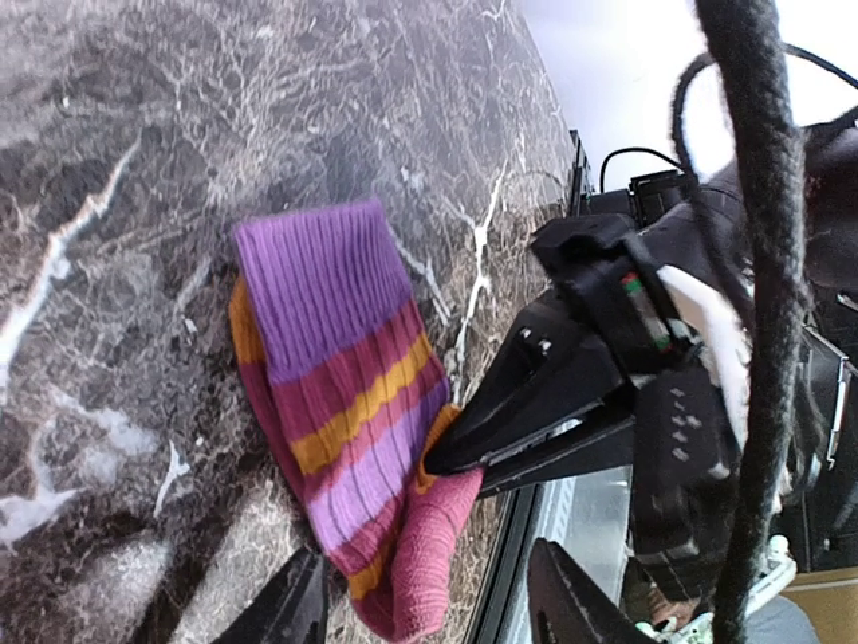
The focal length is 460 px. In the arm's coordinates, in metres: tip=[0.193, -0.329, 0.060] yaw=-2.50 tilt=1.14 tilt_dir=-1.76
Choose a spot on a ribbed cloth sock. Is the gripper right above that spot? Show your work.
Ribbed cloth sock: pixel (346, 385)
Spot straight below the gripper: (275, 533)
Gap right in the image ~ 0.018 m
Gap up in the image ~ 0.044 m
Image right, in the arm's axes = (cos(yaw), sin(yaw)) = (cos(-2.50), sin(-2.50)) = (-0.801, -0.598)
Image up, in the arm's axes = (-sin(yaw), cos(yaw)) = (0.598, -0.801)
Move = gap right * image right + gap up * image up = 0.018 * (-0.801, -0.598) + 0.044 * (0.598, -0.801) = (0.012, -0.046) m
Target = tip + move = (0.193, -0.329) + (0.012, -0.046) = (0.205, -0.375) m
Length of the move = sqrt(0.012**2 + (-0.046)**2) = 0.048 m
Lined up (within 0.02 m)? 0.048 >= 0.02, so no
